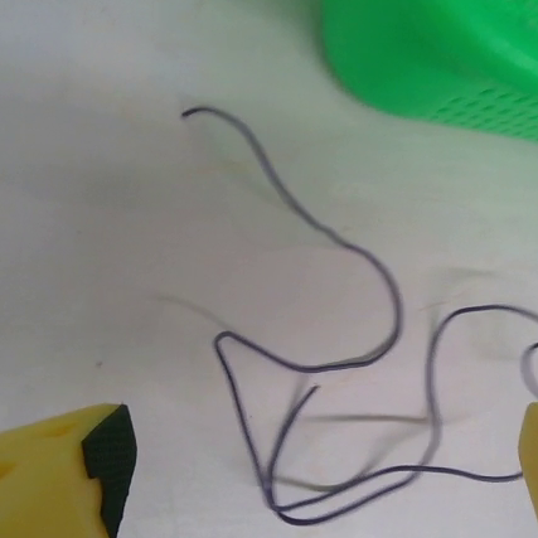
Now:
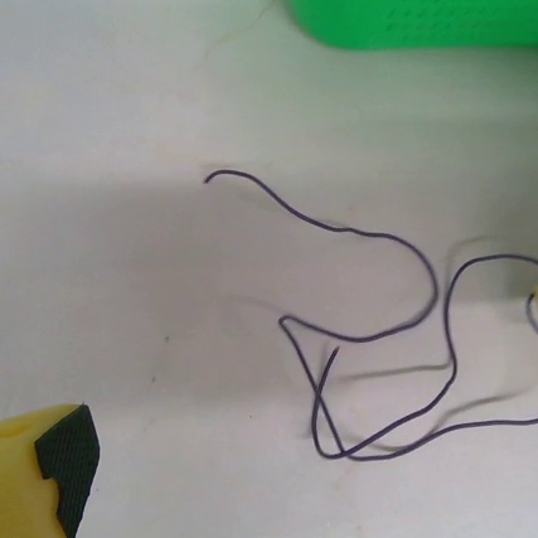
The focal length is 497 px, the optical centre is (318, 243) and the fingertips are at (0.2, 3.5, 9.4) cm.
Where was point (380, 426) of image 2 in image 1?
[342, 482]
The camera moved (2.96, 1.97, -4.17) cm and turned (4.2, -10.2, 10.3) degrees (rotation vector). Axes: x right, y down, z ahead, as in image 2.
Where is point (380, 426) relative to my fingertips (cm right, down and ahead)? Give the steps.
Same point in image 1: (342, 482)
Lens distortion: small
Without the rotation = (342, 482) rotated by (-4.2, 10.2, -10.3) degrees = (484, 520)
Parallax in x = 484 - 380 = 104 px
Pixels from centre = 484 - 318 = 166 px
Depth = (focal length · move right - pixels from centre · move ahead) / parallax = (497 · 2.96 - 166 · (-4.17)) / 104 = (1471.12 - (-692.22)) / 104 = 2163.34 / 104 = 20.8 cm
Right of the camera = (x - centre x) · depth / focal length = (380 - 318) · 20.8 / 497 = 2.6 cm
Down from the camera = (y - centre y) · depth / focal length = (426 - 243) · 20.8 / 497 = 7.7 cm
Offset = (right, down, depth) - fingertips = (2.6, 7.7, 20.8) - (0.2, 3.5, 9.4) = (2.4, 4.2, 11.4) cm
Would closing now pinch that exact spot? no
